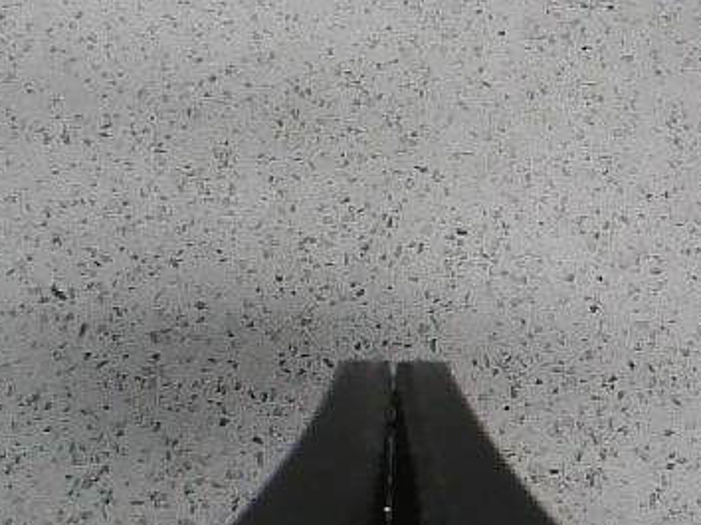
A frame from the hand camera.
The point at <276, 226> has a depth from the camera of 11.5 inches.
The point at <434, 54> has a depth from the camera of 12.5 inches.
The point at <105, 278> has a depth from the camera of 11.2 inches.
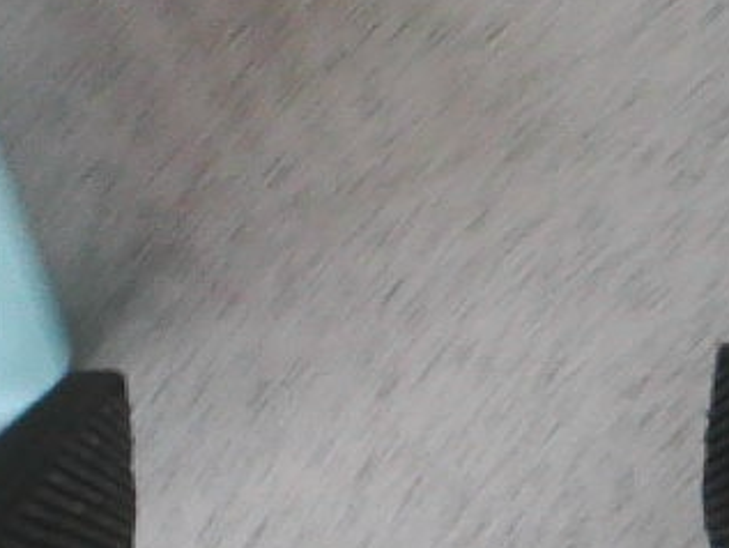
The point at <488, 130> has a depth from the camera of 13.7 inches.
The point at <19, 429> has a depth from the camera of 4.1 inches.
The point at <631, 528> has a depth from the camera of 12.4 inches.
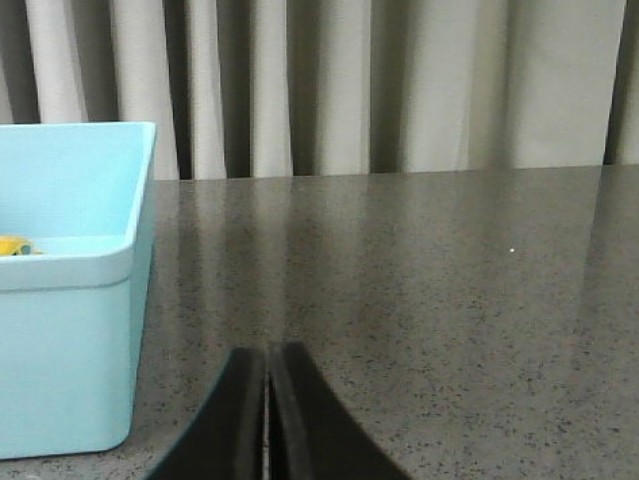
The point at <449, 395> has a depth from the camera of 14.2 inches.
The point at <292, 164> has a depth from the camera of 31.9 inches.
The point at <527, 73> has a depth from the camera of 31.0 inches.
